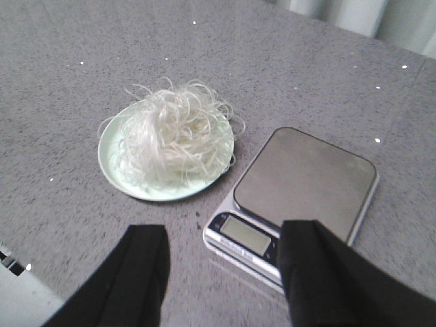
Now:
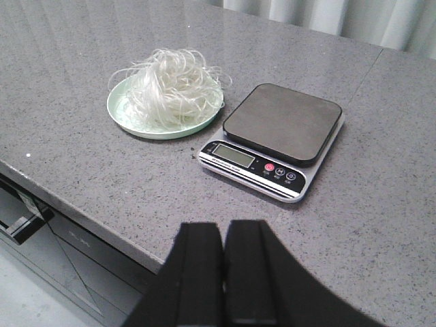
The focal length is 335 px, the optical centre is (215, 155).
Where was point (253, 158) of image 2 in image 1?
[269, 240]
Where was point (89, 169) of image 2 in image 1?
[80, 244]
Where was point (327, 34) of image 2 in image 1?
[359, 35]
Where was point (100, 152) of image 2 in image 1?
[92, 218]
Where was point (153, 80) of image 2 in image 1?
[151, 133]
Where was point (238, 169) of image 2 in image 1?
[250, 258]
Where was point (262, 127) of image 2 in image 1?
[280, 198]
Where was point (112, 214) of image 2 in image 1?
hidden
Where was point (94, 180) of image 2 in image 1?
[84, 262]
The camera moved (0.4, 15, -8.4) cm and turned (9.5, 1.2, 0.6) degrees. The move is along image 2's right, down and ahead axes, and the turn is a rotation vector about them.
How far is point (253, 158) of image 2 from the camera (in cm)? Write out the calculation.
Match in image 1: (269, 240)
Lens distortion: small
With the camera's turn undone = (269, 240) rotated by (-9.5, -1.2, -0.6) degrees = (266, 301)
Shift in y = 301 - 158 = 143 px
Pixels from centre = 301 - 155 = 146 px
Depth = (focal length * move down - pixels from centre * move ahead) / shift = (335 * 15 - 146 * (-8.4)) / 143 = (5025 - (-1226.4)) / 143 = 6251.4 / 143 = 43.7 cm
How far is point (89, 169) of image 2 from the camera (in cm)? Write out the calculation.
Match in image 1: (80, 244)
Lens distortion: small
With the camera's turn undone = (80, 244) rotated by (-9.5, -1.2, -0.6) degrees = (64, 310)
Shift in y = 310 - 169 = 141 px
Pixels from centre = 310 - 155 = 155 px
Depth = (focal length * move down - pixels from centre * move ahead) / shift = (335 * 15 - 155 * (-8.4)) / 141 = (5025 - (-1302)) / 141 = 6327 / 141 = 44.9 cm
